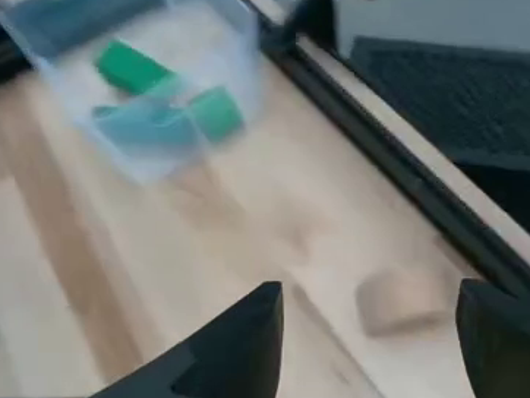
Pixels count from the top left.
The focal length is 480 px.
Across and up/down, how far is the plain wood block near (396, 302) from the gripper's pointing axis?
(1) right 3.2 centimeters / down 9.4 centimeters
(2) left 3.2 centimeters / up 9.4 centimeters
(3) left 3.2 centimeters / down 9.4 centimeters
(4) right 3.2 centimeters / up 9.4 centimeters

1

